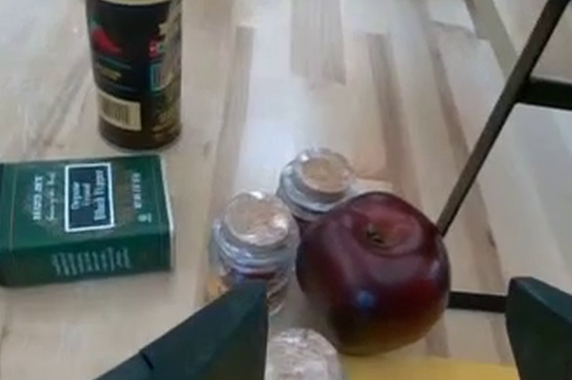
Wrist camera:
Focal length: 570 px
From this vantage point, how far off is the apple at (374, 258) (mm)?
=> Along the camera's viewing axis, the apple at (374, 258) is 232 millimeters out.
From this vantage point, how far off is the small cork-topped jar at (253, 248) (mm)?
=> Along the camera's viewing axis, the small cork-topped jar at (253, 248) is 240 millimeters out.
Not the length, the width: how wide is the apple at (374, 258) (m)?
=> Edge to edge, the apple at (374, 258) spans 0.061 meters.
